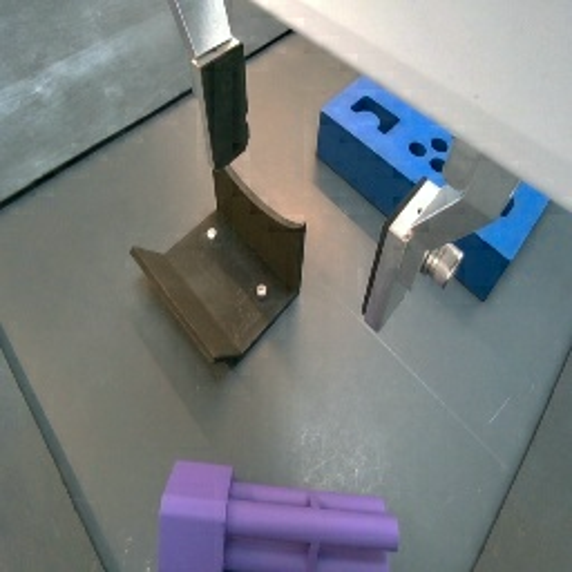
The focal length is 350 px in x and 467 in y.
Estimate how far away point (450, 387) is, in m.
0.303
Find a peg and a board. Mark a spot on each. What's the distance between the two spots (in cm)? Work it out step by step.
Peg: at (269, 526), depth ≈ 21.8 cm
Board: at (378, 146), depth ≈ 37.0 cm
Offset across the image ≈ 25.1 cm
Depth offset = 37.0 − 21.8 = 15.2 cm
Distance = √(offset across the image² + depth offset²) = √(25.1² + 15.2²) = 29.3 cm
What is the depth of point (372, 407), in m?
0.294
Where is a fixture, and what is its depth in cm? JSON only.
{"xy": [226, 275], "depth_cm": 34.3}
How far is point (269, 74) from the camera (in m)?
0.517
